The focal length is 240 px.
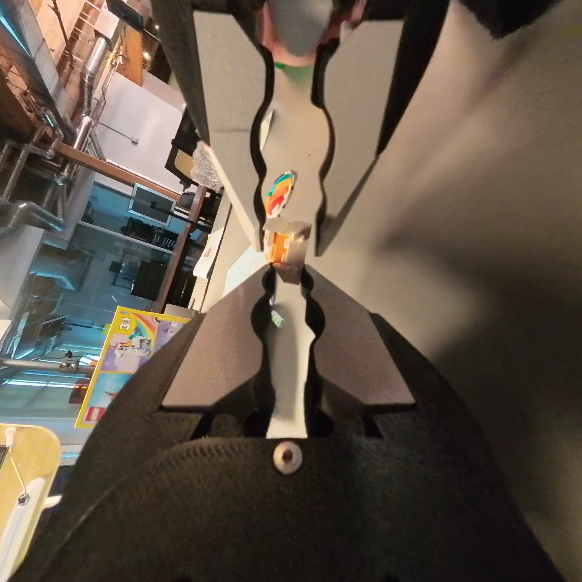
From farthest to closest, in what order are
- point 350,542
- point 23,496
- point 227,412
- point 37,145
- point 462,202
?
point 37,145 → point 23,496 → point 462,202 → point 227,412 → point 350,542

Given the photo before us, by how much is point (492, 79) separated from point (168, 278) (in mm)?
2384

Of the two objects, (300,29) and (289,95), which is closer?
(300,29)

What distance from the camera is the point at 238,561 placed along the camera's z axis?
0.125 ft

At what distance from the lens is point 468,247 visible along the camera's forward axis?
0.361 ft

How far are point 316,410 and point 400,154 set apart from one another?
0.581 feet

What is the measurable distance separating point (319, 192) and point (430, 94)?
10.8 centimetres

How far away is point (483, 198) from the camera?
11.1 cm

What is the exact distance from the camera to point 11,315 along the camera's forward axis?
366.2 cm

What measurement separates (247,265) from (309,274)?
9.78 inches

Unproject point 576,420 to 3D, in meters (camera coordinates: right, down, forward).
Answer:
(0.084, 0.038, 0.072)

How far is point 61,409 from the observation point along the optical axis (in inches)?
163.59

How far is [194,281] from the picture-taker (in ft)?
9.66

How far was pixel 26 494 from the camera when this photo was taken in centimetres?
31.6

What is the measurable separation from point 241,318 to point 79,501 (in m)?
0.06

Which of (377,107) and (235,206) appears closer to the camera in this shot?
(377,107)

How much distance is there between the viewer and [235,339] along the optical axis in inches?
3.28

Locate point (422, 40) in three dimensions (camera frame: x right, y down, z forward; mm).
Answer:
(45, -86, 83)

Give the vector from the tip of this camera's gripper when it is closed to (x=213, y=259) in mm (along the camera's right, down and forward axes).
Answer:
(-178, -56, 405)

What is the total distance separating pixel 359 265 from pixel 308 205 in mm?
115

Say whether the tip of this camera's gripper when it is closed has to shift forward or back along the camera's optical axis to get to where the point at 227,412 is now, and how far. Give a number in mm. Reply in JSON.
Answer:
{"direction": "back", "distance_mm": 88}

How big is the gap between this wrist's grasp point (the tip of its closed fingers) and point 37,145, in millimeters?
5703

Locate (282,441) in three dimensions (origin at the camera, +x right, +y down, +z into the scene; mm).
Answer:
(-2, 32, 52)

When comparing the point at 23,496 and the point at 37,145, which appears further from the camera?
the point at 37,145

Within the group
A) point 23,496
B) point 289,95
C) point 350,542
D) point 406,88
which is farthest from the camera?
point 289,95

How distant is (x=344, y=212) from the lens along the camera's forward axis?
0.424ft

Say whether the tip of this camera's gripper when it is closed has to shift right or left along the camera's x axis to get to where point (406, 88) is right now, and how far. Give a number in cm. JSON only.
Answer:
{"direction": "right", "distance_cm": 4.3}
